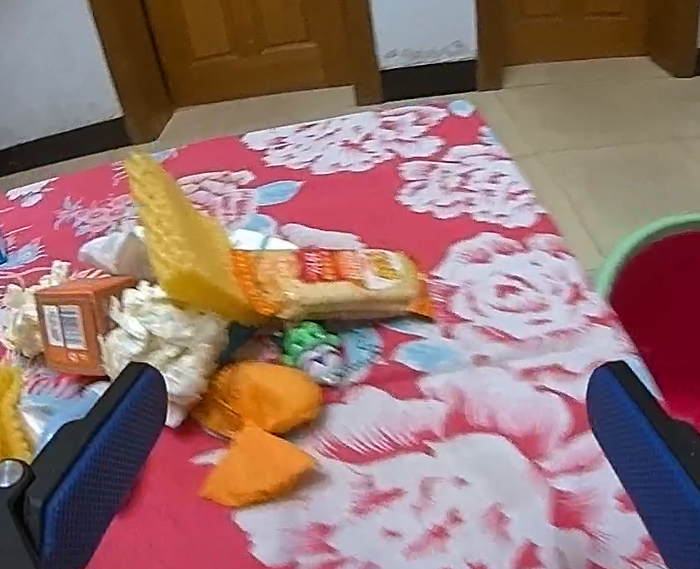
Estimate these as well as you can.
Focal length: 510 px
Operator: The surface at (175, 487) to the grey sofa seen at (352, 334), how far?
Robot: There isn't a grey sofa in this view.
